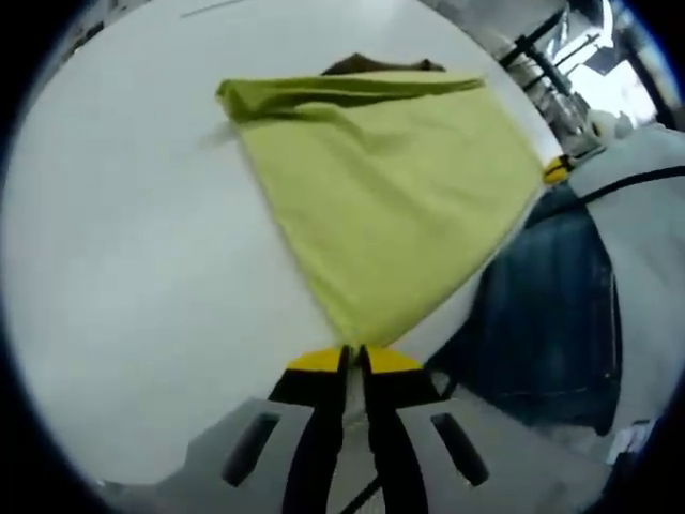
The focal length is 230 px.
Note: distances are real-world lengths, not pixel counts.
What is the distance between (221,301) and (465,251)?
0.165 metres

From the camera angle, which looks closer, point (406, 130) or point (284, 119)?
point (284, 119)

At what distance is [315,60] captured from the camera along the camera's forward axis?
162mm

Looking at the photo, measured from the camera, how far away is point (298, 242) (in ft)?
0.401

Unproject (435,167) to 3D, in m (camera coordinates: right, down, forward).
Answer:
(0.065, -0.066, 0.162)

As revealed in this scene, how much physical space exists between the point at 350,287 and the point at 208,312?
82 millimetres

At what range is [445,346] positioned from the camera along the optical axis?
14.2cm

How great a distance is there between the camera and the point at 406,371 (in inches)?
3.34

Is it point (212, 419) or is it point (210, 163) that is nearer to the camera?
point (212, 419)

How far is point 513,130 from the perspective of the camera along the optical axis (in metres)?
0.235

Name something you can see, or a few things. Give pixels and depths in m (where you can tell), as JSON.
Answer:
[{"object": "white table", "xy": [127, 268]}, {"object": "yellow-green garment", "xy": [385, 203], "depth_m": 0.141}]

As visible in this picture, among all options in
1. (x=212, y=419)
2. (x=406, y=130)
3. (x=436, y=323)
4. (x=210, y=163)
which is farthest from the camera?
(x=406, y=130)

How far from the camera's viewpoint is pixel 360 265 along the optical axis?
0.129 meters

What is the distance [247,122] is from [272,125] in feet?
0.061

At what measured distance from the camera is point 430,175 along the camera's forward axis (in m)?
0.159

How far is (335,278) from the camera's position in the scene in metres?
0.124

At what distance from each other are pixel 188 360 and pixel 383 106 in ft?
0.747

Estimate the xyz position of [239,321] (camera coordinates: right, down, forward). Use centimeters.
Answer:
(-6.0, 3.8, 10.7)
